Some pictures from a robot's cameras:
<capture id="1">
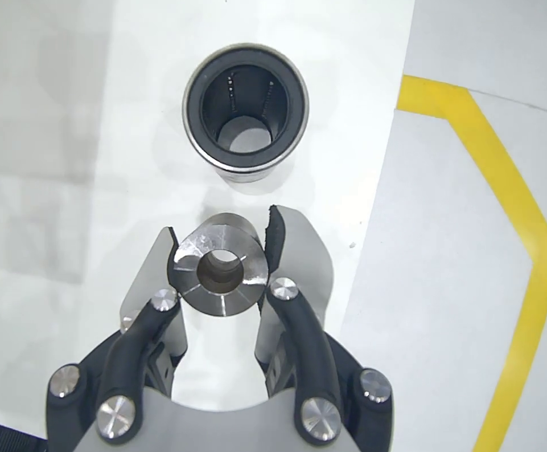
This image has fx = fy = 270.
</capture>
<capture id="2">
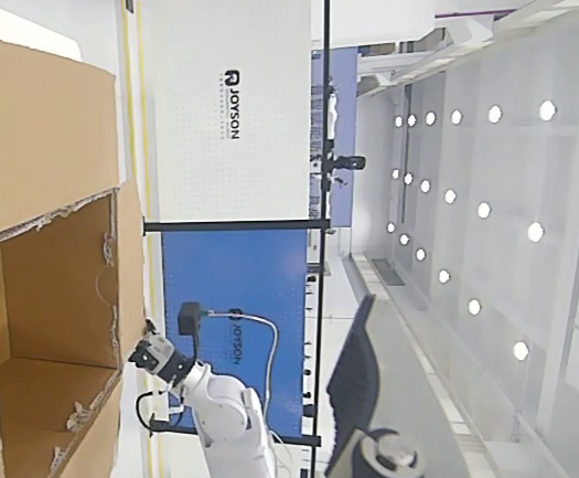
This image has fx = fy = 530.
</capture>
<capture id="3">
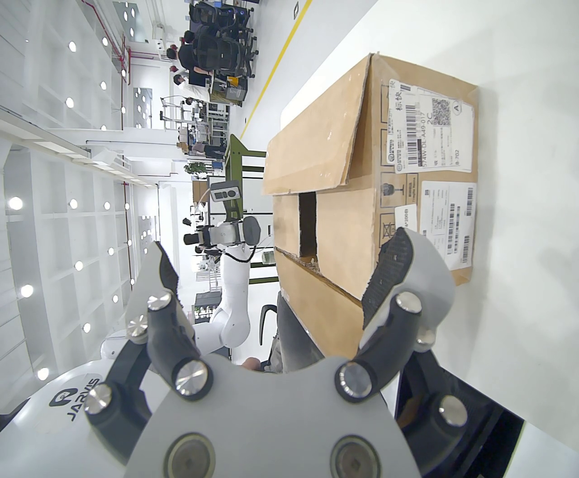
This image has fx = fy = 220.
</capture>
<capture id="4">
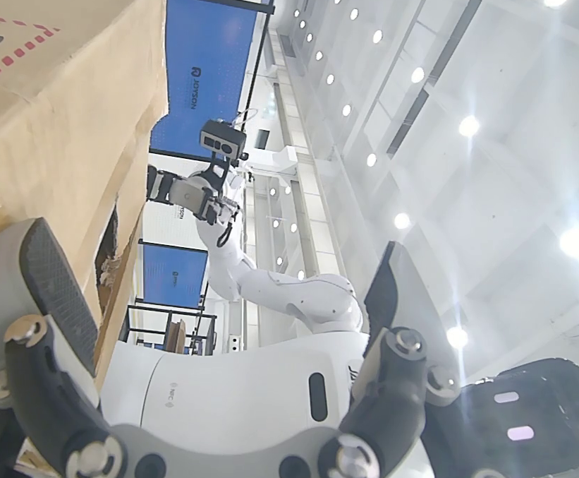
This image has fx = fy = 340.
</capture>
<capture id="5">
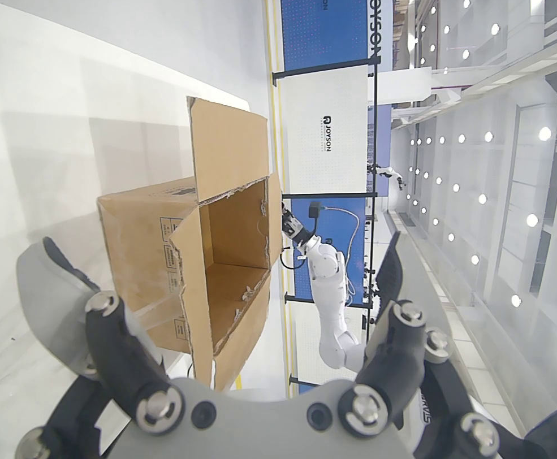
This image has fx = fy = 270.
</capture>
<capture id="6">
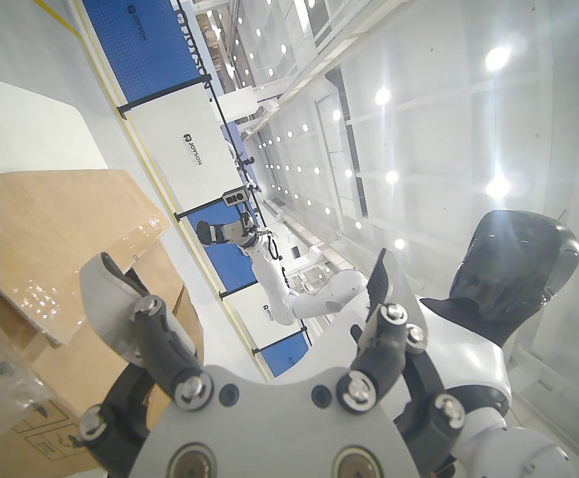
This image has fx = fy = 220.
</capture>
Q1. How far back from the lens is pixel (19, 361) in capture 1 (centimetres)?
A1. 17.4

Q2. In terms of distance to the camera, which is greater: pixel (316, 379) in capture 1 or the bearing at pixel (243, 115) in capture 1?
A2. bearing at pixel (243, 115) in capture 1

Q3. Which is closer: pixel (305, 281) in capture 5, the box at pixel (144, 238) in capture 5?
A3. box at pixel (144, 238) in capture 5

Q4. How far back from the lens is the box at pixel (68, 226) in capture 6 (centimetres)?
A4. 18.3

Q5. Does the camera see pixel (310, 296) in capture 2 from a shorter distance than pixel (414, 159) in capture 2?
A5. yep

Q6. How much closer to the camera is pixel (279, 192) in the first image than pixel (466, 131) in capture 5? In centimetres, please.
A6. 582.8

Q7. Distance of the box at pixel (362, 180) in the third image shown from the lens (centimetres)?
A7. 21.0

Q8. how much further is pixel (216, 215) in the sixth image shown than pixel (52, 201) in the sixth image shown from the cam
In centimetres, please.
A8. 298.6

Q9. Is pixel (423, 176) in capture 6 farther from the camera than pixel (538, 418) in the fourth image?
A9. yep

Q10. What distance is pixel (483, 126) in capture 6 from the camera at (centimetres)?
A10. 310.3

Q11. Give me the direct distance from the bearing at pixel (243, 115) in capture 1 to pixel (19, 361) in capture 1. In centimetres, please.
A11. 25.2

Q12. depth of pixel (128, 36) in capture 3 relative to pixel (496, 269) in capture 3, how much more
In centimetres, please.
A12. 510.7

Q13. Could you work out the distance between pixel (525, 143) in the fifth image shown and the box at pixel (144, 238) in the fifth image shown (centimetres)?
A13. 633.1

